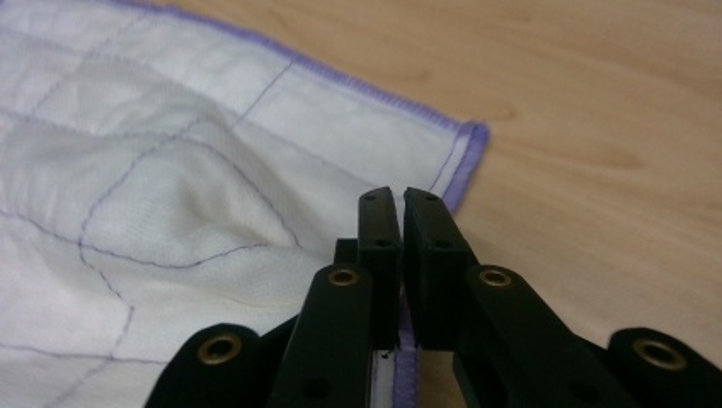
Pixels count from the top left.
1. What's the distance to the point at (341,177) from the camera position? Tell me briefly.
Estimated at 14.0 centimetres.
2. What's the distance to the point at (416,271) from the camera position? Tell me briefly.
Estimated at 8.2 centimetres.
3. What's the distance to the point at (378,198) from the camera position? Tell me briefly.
Estimated at 10.0 centimetres.
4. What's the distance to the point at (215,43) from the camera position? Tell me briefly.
Estimated at 19.0 centimetres.
